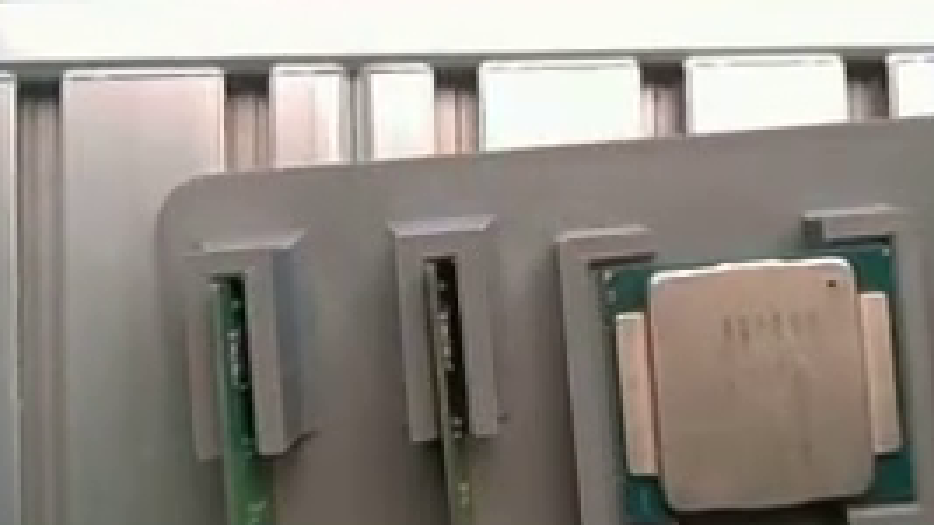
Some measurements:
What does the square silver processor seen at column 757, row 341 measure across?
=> 1.5 in.
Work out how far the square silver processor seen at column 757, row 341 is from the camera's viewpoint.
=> 9.6 in.
